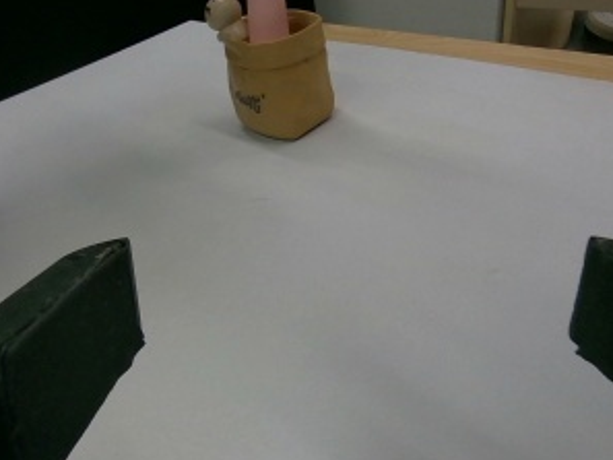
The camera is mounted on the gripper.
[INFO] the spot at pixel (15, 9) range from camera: 0.814 m
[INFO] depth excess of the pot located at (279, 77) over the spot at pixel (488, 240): 0.083 m
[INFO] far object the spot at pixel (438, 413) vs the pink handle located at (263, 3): The pink handle located at (263, 3)
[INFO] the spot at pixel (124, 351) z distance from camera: 0.081 m
